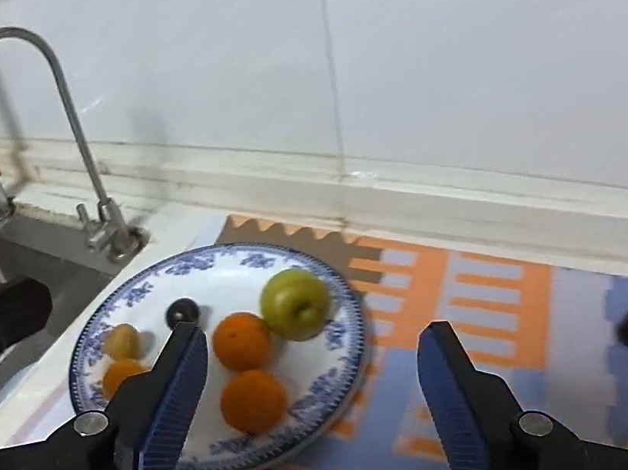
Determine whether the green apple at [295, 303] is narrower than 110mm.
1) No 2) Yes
2
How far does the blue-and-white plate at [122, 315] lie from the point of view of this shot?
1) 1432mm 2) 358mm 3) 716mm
2
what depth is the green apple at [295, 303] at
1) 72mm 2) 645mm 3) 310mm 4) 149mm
3
